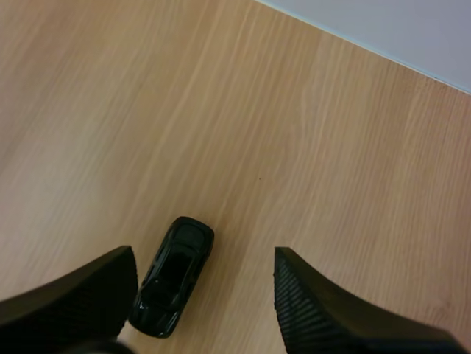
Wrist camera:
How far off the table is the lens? The camera is at 18.6 cm.
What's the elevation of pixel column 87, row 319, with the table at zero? Its height is 9.0 cm.
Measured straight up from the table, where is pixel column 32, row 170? It's 0.0 cm up.
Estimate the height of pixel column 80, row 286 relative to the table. It's 9.6 cm up.
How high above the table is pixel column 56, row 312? Its height is 10.6 cm.
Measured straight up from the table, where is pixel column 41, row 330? Its height is 11.0 cm.
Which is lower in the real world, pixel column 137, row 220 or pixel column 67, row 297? Pixel column 137, row 220 is lower.
